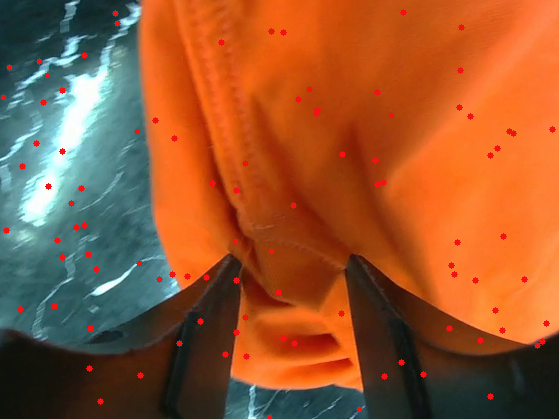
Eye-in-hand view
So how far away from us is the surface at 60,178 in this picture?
Around 16.2 cm
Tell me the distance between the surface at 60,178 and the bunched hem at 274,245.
Around 9.2 cm
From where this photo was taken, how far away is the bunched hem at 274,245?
Around 15.0 cm
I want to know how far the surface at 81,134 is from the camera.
Around 15.9 cm
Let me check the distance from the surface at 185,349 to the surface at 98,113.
Around 11.5 cm
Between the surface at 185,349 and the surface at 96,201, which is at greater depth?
The surface at 96,201
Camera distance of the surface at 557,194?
Around 14.9 cm
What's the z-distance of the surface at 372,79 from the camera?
Around 14.0 cm
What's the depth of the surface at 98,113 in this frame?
Around 15.7 cm
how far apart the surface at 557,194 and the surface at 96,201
Around 18.7 cm
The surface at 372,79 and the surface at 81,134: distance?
Around 11.5 cm
